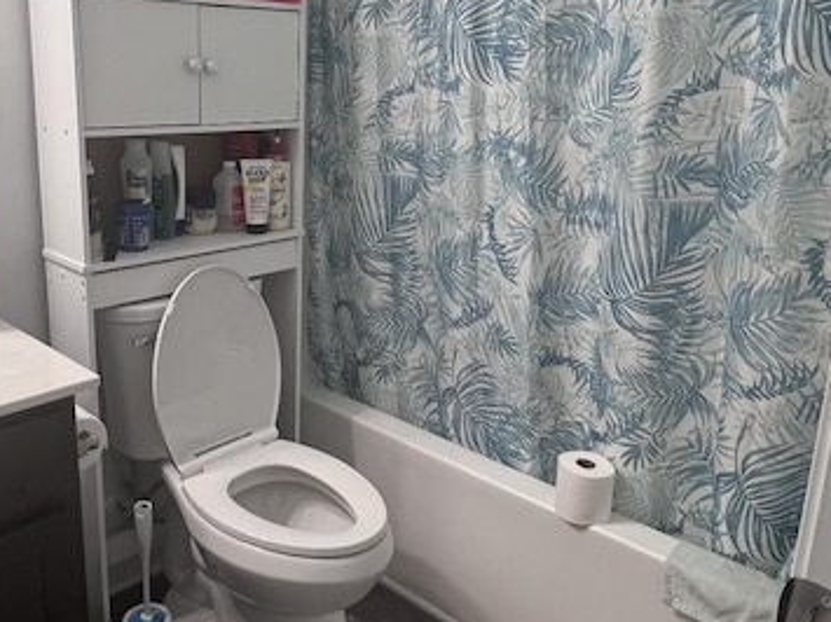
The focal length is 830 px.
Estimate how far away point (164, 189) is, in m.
1.915
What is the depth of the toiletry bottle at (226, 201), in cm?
204.1
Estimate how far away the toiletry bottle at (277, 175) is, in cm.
204.2
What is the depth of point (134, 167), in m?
1.833
